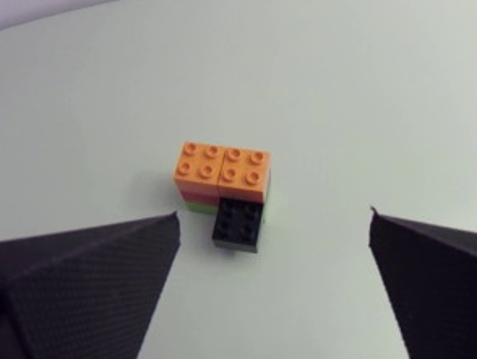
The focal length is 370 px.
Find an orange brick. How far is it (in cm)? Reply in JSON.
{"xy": [247, 163], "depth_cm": 25.3}
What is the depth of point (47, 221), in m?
0.282
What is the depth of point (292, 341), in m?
0.231
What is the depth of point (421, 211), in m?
0.287
